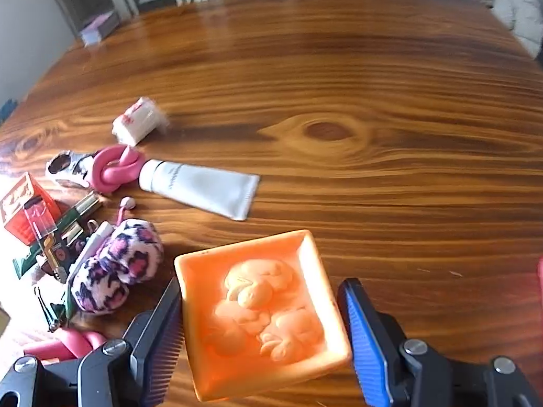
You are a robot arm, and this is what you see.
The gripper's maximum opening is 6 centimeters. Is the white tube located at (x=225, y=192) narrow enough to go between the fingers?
yep
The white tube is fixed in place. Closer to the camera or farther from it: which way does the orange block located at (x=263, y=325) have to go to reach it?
farther
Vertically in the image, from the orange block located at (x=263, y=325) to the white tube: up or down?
up
